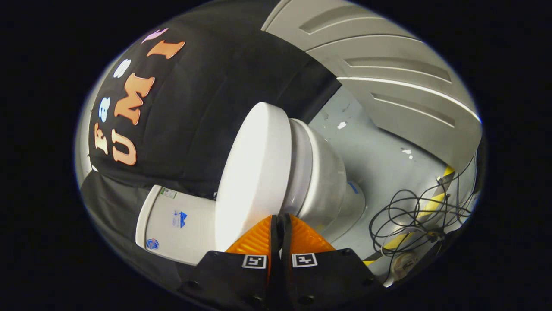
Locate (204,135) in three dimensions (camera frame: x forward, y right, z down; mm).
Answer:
(884, -534, -207)

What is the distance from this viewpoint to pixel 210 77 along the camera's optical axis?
25.36 inches

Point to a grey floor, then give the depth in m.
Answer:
[379,160], 0.482 m

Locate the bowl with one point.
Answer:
(321, 181)

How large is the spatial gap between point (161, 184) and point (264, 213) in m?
1.327

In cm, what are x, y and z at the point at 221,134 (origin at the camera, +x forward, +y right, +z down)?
(92.2, -41.5, -22.1)

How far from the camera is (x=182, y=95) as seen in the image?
2.113 ft

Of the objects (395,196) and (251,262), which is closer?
(251,262)

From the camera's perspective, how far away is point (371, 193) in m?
0.462

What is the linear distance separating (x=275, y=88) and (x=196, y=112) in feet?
1.838

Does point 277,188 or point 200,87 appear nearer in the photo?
point 277,188

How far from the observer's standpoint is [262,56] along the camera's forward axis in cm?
65.0

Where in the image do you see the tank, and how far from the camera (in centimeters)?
(181,220), 38.4 centimeters

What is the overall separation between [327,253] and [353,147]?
64.9 cm

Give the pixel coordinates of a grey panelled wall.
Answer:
(388, 73)

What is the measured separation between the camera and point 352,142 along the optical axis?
0.625 m

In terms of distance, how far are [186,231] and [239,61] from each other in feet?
3.391

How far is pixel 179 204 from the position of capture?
44.4cm

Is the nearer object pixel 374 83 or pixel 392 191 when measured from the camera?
pixel 374 83

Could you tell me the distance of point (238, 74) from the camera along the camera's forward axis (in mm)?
690

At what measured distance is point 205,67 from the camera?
585mm

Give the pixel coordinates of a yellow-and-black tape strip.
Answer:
[433, 204]
